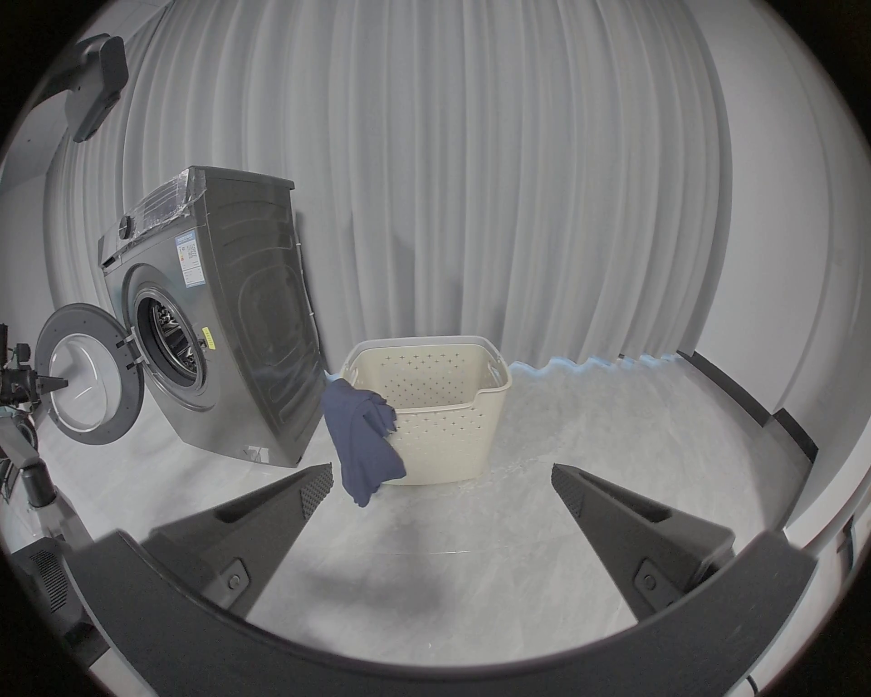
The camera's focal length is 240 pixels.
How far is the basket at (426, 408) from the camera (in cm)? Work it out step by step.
Actual span ≈ 41.4 cm
Edge pixels: (424, 337), (430, 483)
Span in pixels = sqrt((430 - 424)^2 + (483 - 337)^2) = 146 px
Depth = focal length * actual span / span in pixels = 240 * 41.4 / 146 = 68.1 cm
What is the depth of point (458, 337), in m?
0.676
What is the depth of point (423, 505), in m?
0.569
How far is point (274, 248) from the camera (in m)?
0.557
